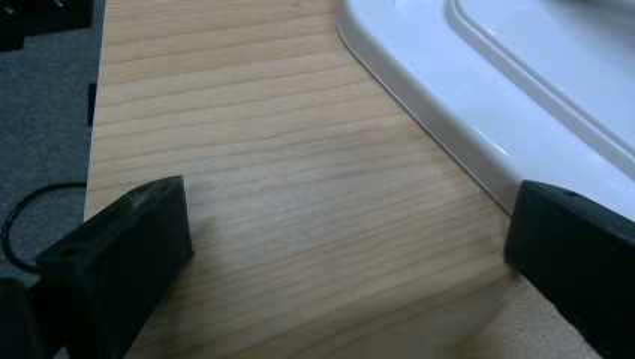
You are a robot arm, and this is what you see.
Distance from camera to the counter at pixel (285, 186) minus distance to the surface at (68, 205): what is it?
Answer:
around -69.3 centimeters
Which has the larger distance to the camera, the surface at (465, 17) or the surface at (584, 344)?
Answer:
the surface at (465, 17)
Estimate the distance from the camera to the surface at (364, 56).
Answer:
around 12.7 centimeters
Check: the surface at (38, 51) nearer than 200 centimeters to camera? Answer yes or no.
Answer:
yes
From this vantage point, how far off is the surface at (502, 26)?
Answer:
around 13.0 centimeters
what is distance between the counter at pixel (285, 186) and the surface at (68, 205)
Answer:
around 92.5 centimeters
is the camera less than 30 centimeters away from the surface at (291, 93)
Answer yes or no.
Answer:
yes
